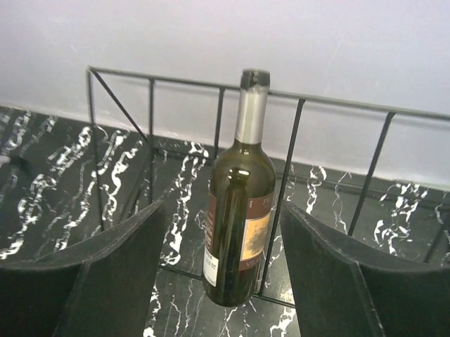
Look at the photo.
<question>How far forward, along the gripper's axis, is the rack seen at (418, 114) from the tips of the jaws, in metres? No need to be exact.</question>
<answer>In the pointing direction, the distance still to close between the jaws and the rack seen at (418, 114) is 0.13 metres.</answer>
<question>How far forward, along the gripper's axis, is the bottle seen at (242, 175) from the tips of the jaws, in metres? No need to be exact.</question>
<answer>In the pointing direction, the distance still to close between the jaws and the bottle seen at (242, 175) is 0.10 metres.</answer>
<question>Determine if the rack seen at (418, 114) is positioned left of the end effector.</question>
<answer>No</answer>
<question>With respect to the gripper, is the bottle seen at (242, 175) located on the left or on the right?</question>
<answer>The bottle seen at (242, 175) is positioned to the gripper's right.</answer>
